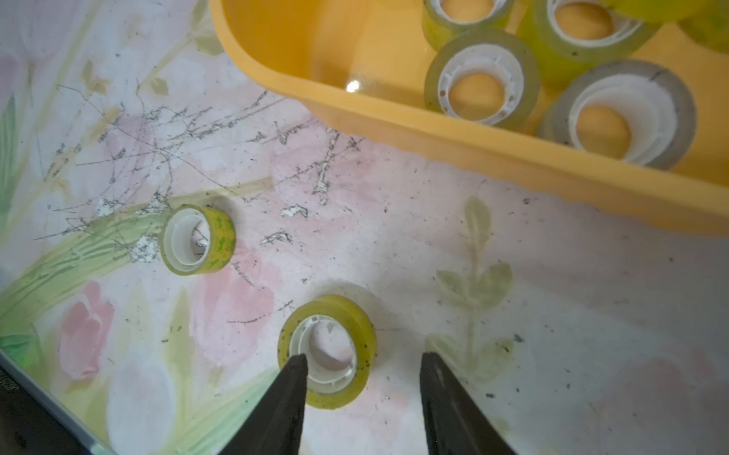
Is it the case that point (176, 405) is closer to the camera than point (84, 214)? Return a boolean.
True
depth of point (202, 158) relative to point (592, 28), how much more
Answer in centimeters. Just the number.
5.4
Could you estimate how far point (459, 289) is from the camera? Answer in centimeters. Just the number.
13.0
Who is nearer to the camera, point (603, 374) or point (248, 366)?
point (603, 374)
